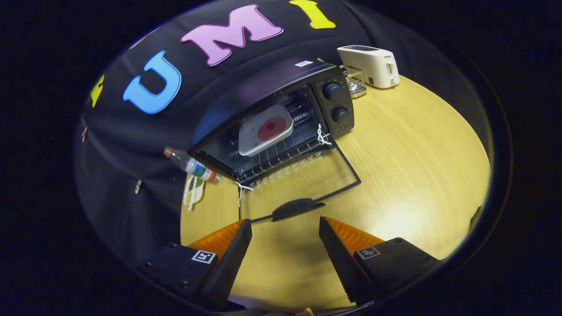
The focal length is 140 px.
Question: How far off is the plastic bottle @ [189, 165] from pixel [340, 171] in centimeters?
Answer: 38.3 cm.

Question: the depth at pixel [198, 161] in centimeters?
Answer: 26.2 cm.

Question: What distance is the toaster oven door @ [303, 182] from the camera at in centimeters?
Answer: 30.7 cm.

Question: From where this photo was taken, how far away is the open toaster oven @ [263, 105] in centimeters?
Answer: 20.2 cm.

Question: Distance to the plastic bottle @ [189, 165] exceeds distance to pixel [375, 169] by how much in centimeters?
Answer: 8.4 cm.

